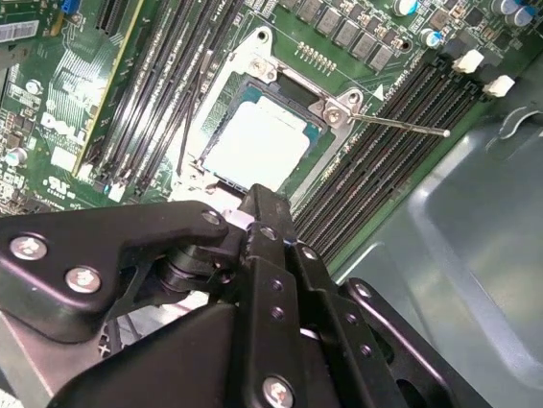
Give me the depth of the cpu. I need it in millimeters.
Answer:
207
What's the distance between the thin lever located at [402, 125] and the cpu located at [258, 143], in millimeters?
Answer:
76
what is distance of the socket to the camera
I need it in millimeters.
Answer:
201
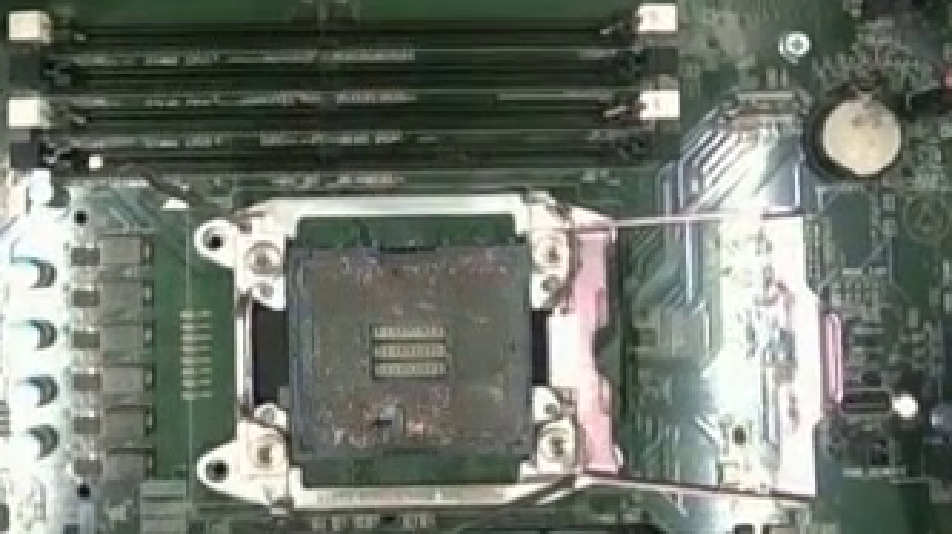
Give me the depth of the open socket. I need it in millimeters.
Answer:
275
